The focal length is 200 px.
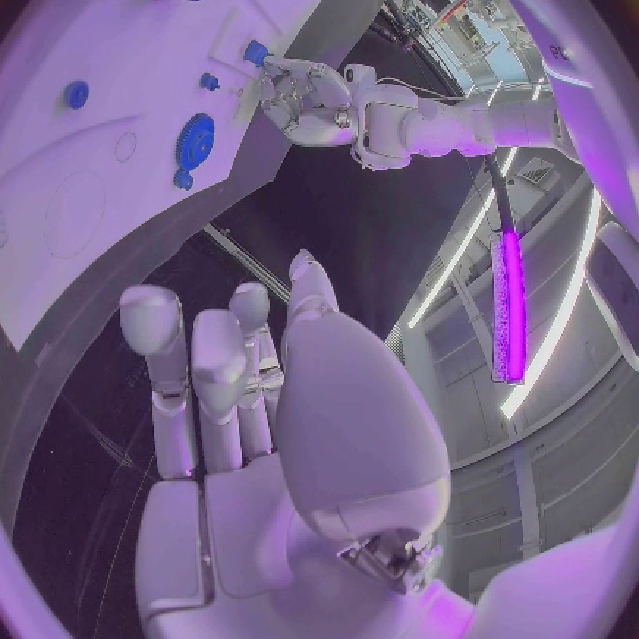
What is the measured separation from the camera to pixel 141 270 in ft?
0.729

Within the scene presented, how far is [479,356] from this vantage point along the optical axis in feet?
7.627

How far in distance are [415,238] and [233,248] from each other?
115.1 cm

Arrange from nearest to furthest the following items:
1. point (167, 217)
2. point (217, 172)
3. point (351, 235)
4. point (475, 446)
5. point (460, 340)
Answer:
point (167, 217) < point (217, 172) < point (351, 235) < point (475, 446) < point (460, 340)

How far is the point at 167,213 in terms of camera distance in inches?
8.80

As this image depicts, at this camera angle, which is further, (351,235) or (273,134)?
(351,235)

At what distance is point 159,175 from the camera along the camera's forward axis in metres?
0.159

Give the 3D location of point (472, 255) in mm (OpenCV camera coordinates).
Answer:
(2786, -949, 2944)

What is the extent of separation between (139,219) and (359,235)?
116.5cm

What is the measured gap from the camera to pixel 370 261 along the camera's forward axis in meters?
1.269

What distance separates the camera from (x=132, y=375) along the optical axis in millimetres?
511

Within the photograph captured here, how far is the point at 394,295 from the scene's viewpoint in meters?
1.415

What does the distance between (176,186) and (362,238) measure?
3.697ft

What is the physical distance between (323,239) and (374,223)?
0.337 metres

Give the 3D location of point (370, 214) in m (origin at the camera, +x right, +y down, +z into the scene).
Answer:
(0.314, -0.516, 1.142)

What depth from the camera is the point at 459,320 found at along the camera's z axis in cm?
281.0

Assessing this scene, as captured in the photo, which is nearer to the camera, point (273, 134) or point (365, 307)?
point (273, 134)
